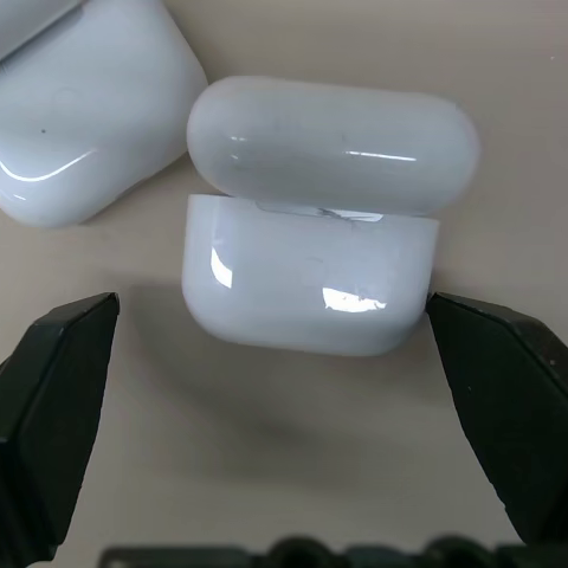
Operator: What's the actual width across the white case?
A. 4.7 centimetres
B. 1.2 centimetres
C. 9.5 centimetres
D. 2.4 centimetres
Robot: A. 4.7 centimetres
